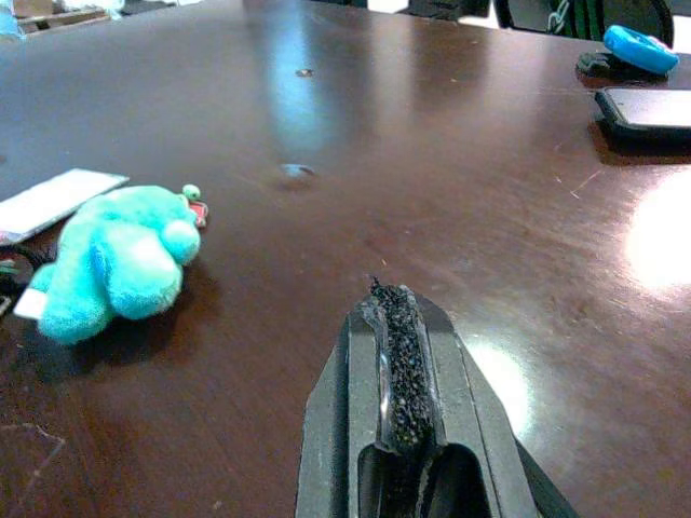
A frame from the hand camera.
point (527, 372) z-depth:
0.175 meters.
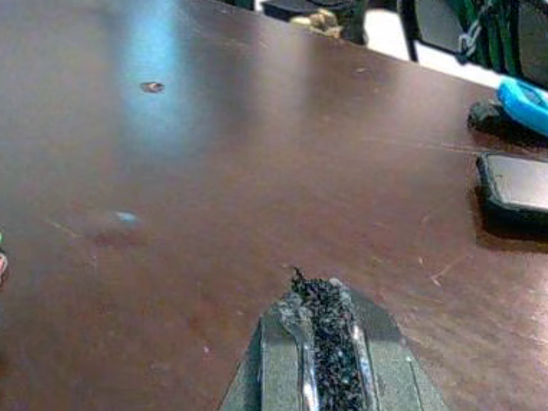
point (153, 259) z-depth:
0.318 meters.
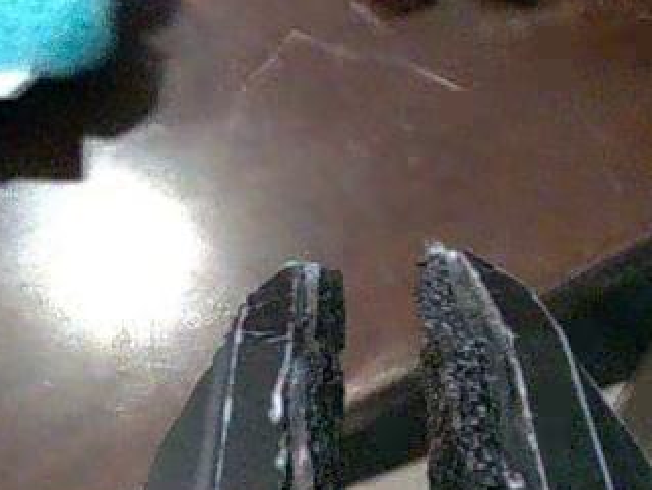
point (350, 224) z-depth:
0.185 meters.
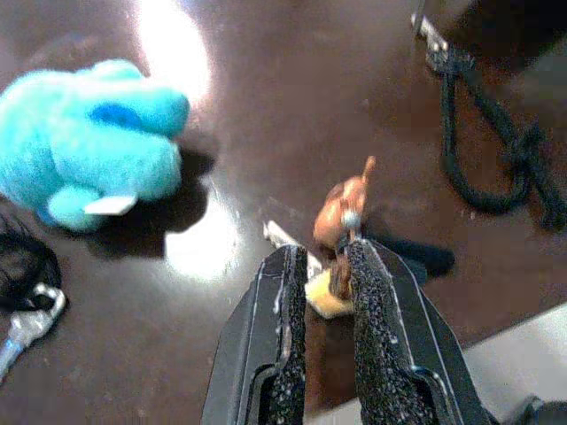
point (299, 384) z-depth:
0.068 meters.
